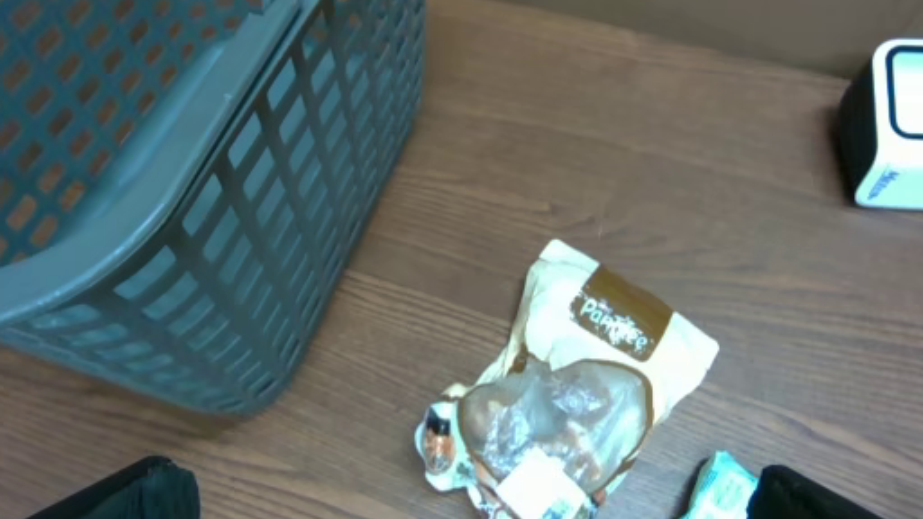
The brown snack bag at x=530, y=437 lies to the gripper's right.
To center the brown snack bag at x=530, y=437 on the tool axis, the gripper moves 4.2 centimetres to the right and 19.0 centimetres down.
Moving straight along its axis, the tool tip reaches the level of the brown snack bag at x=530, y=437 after 23.5 centimetres.
